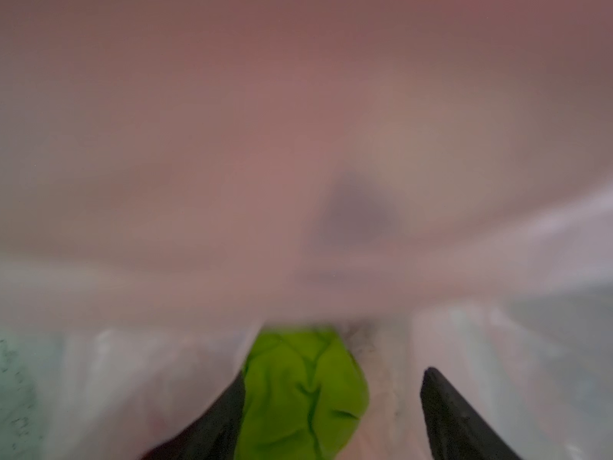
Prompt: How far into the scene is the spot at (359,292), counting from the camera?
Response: 174 millimeters, roughly.

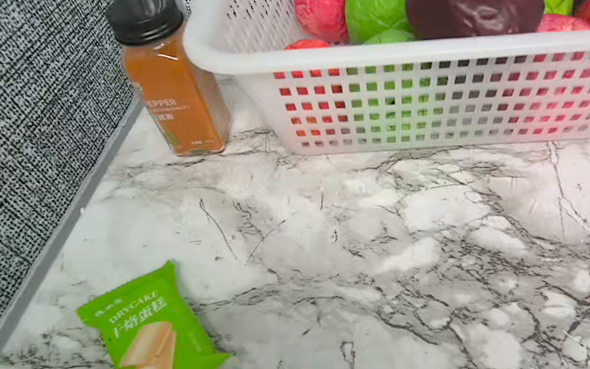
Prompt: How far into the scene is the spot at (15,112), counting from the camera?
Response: 370 millimeters, roughly.

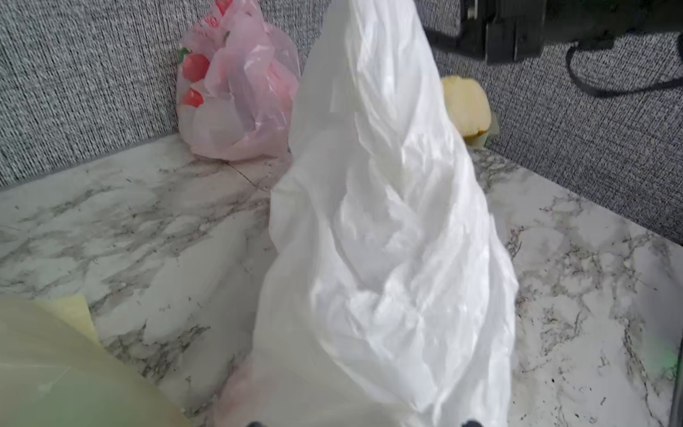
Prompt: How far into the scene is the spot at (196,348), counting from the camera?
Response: 350 millimeters, roughly.

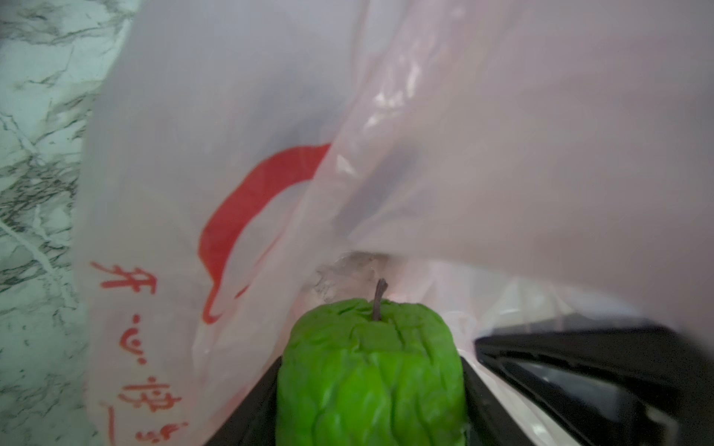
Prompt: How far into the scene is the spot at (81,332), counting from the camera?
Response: 161 millimeters, roughly.

